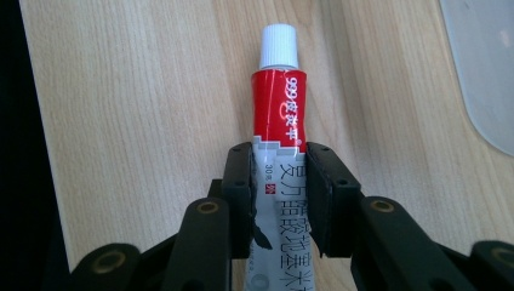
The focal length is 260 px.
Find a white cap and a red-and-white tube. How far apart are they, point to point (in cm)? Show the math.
White cap: pixel (279, 53), depth ~ 8.4 cm
Red-and-white tube: pixel (279, 266), depth ~ 8.4 cm
Offset in the image plane ~ 6.8 cm
Depth offset = 8.4 - 8.4 = 0.0 cm
Straight-line distance = sqrt(offset in the image plane**2 + depth offset**2) = sqrt(6.8**2 + 0.0**2) = 6.8 cm
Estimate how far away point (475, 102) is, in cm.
11.4
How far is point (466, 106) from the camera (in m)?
0.114
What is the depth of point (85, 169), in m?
0.112
